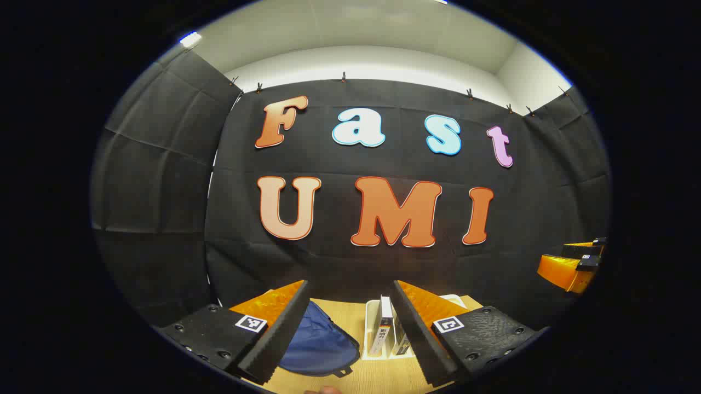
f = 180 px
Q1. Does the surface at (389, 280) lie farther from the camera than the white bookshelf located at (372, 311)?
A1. yes

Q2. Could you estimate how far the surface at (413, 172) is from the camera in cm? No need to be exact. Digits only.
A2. 74

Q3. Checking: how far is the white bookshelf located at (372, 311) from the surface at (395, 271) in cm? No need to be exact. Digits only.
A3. 28

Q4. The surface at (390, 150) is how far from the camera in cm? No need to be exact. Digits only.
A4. 76

